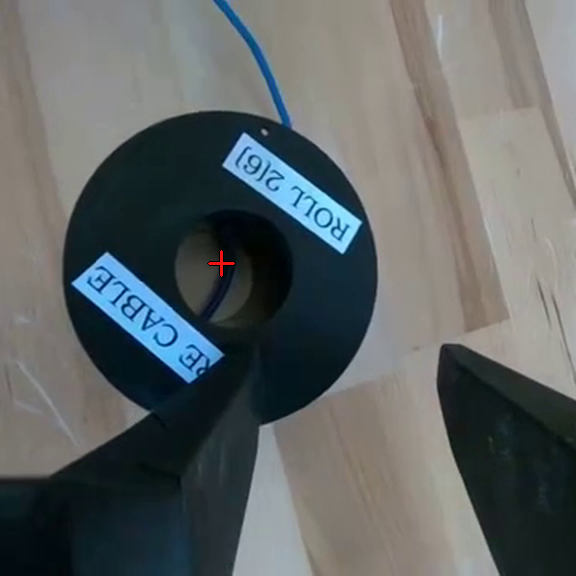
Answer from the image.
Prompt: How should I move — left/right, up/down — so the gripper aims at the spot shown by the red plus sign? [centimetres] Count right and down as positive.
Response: [-2.9, -1.6]

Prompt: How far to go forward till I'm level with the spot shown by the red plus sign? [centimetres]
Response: 2.2

